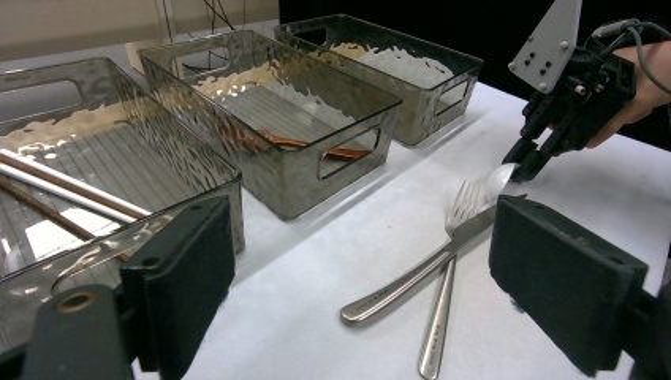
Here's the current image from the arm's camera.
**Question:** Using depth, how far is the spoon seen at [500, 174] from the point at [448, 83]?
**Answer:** About 120 millimetres.

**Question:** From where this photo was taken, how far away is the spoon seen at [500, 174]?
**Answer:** About 363 millimetres.

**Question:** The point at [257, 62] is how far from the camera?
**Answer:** About 480 millimetres.

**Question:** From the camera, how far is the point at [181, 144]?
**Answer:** About 298 millimetres.

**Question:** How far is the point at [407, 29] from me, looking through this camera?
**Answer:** About 1174 millimetres.

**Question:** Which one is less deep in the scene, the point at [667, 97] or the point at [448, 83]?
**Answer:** The point at [667, 97].

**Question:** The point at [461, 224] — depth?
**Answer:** About 318 millimetres.

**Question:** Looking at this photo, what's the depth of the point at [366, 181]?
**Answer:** About 362 millimetres.

